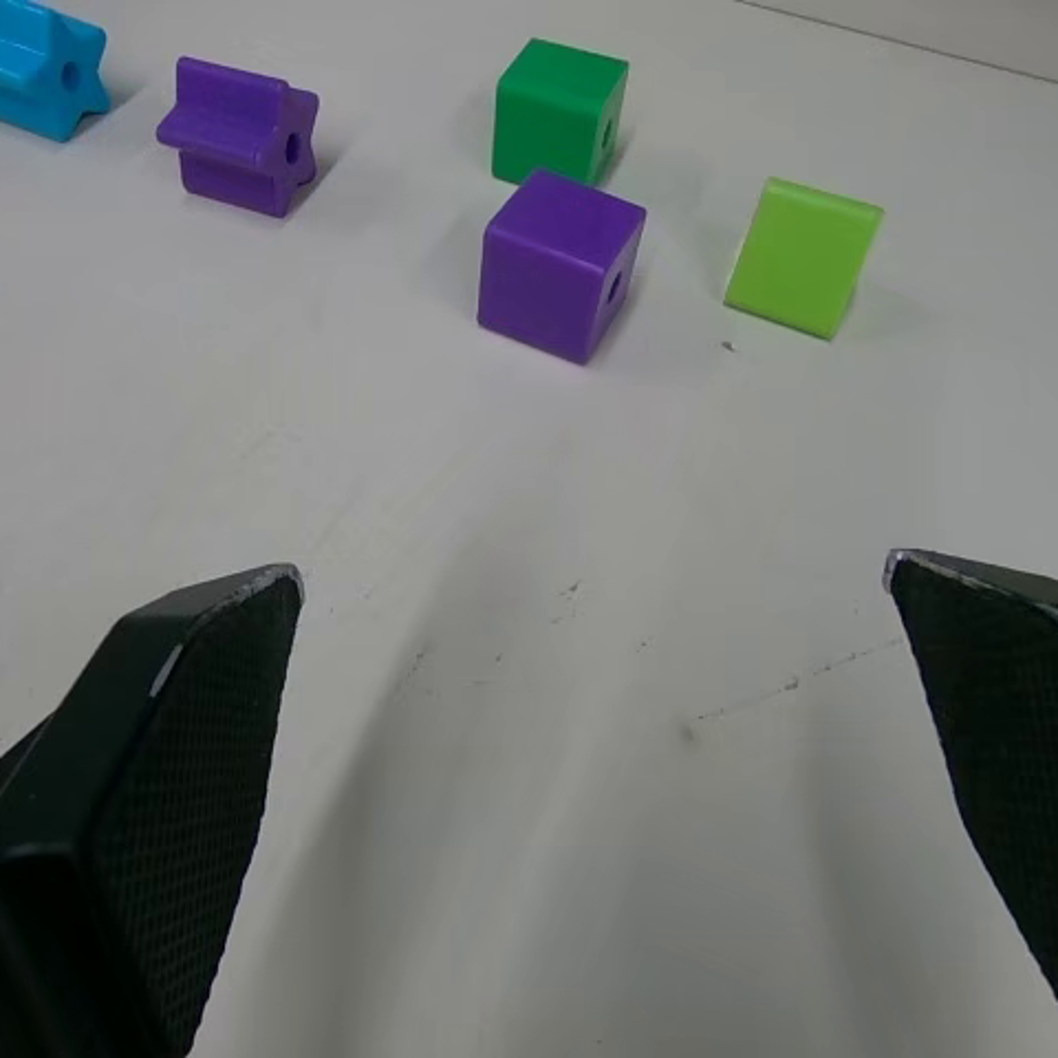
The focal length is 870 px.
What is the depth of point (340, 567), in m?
0.161
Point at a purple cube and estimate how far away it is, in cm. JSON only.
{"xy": [560, 243], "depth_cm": 18.4}
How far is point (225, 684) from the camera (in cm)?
7.8
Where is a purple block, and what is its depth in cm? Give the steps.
Position in the image: (236, 126)
Endpoints: (167, 116), (314, 157)
Size in pixels = sqrt((314 - 167)^2 + (157 - 116)^2) = 153 px
Real size: about 3.7 cm
Distance = focal length * real size / size in pixels = 870 * 3.7 / 153 = 21.0 cm
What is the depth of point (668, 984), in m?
0.120
